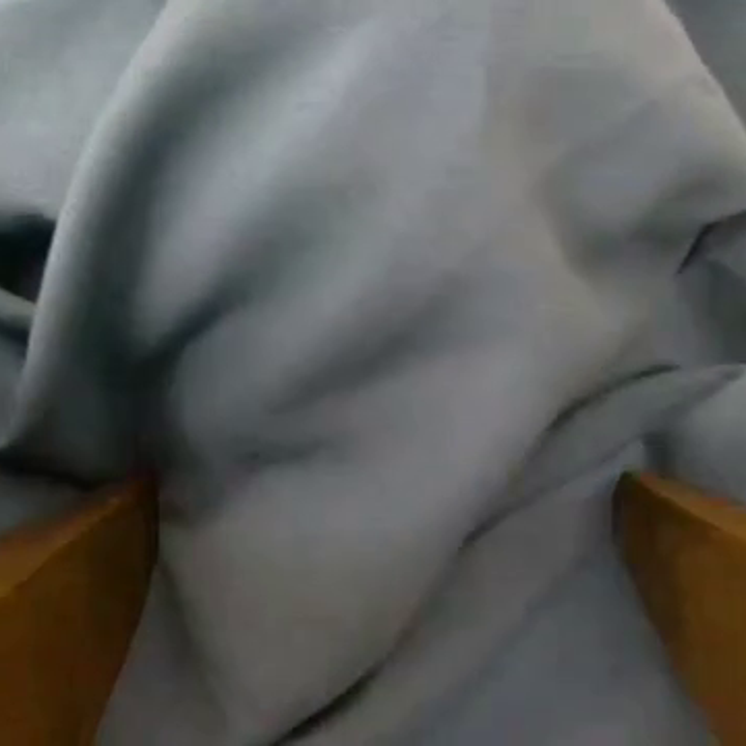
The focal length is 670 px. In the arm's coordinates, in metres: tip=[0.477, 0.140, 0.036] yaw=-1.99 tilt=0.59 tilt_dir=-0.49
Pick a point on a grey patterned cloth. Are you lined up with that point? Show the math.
Grey patterned cloth: pixel (396, 262)
Going straight down, the gripper lands at: (393, 496)
Error right in the picture ≈ -0.004 m
Error up in the picture ≈ 0.026 m
Picture right, in the arm's axes = (cos(yaw), sin(yaw)) = (cos(-1.99), sin(-1.99)) = (-0.407, -0.913)
Picture up, in the arm's axes = (-sin(yaw), cos(yaw)) = (0.913, -0.407)
Move = error right × picture right + error up × picture up = -0.004 × (-0.407, -0.913) + 0.026 × (0.913, -0.407) = (0.025, -0.007) m
New position = tip + move = (0.477, 0.140) + (0.025, -0.007) = (0.502, 0.133) m
Length of the move = √(0.025² + (-0.007)²) = 0.026 m
Lined up (within 0.02 m)? 0.026 ≥ 0.02, so no
